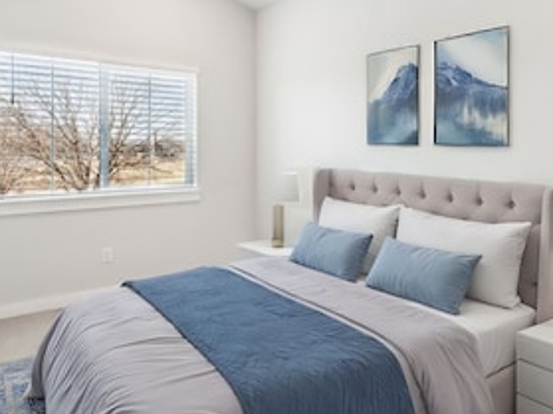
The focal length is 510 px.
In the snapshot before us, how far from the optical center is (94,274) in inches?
190

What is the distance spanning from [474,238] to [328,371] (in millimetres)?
1205

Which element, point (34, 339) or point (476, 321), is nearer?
point (476, 321)

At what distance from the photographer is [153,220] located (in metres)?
5.01

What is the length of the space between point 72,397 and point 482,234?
6.29 ft

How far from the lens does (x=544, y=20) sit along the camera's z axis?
2431mm

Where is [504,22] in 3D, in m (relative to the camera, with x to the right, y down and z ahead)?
(1.31, -1.05, 2.65)

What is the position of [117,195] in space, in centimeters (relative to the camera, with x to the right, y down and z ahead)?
(-129, -13, 485)

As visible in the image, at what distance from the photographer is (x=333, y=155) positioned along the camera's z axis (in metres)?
4.22

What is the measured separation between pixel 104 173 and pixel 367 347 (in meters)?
3.49

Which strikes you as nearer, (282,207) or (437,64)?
(437,64)

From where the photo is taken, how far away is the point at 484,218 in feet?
9.13

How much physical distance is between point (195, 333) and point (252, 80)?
3548 millimetres

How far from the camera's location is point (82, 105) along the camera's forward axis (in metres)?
4.71

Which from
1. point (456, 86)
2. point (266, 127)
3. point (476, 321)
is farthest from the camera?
point (266, 127)

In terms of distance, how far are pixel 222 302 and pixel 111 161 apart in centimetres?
268

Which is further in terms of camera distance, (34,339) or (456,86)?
(34,339)

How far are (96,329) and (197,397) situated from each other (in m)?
0.84

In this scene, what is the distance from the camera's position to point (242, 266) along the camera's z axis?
132 inches

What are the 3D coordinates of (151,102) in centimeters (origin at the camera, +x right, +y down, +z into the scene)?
(-107, -98, 496)

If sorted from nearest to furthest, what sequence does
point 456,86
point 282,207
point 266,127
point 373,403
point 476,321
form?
point 373,403 → point 476,321 → point 456,86 → point 282,207 → point 266,127

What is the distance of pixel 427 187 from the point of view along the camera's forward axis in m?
3.18

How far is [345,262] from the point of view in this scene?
3.07 metres
